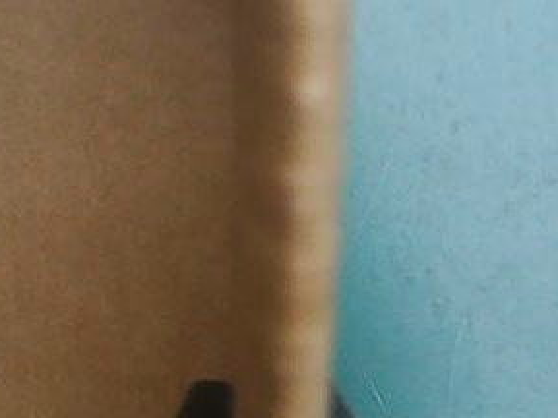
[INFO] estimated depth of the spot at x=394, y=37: 32 centimeters
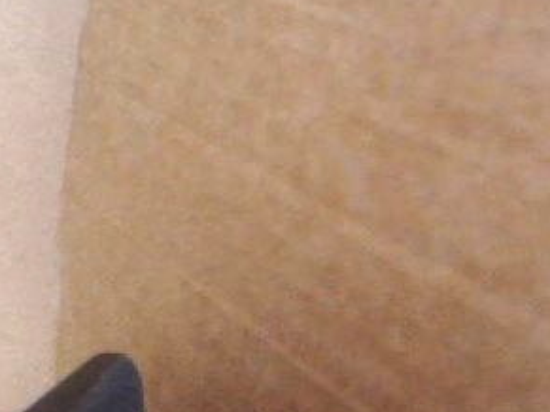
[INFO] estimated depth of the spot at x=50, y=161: 19 centimeters
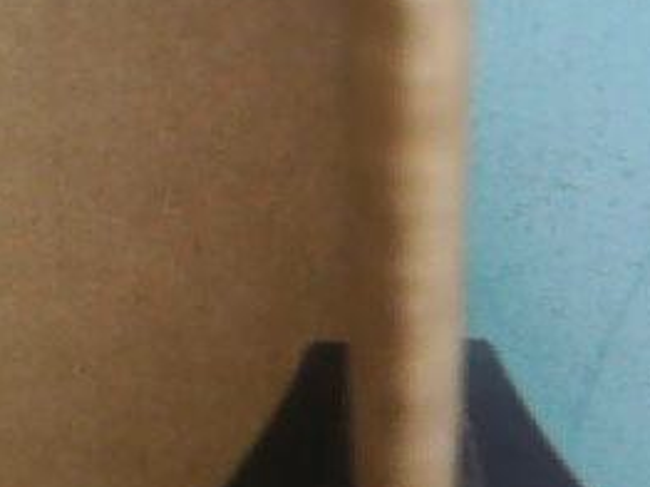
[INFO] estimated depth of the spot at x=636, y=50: 39 centimeters
